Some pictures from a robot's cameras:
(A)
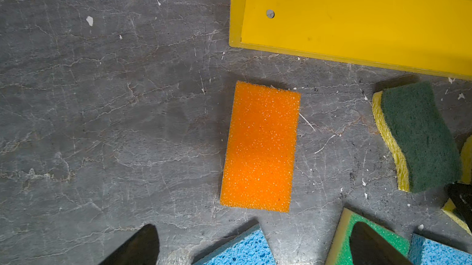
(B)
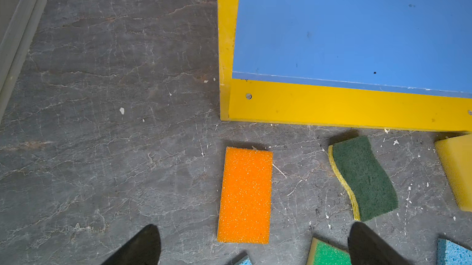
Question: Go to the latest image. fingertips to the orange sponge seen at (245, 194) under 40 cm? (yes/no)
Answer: Yes.

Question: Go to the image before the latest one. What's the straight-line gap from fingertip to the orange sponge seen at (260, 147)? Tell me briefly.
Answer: It measures 11.2 cm.

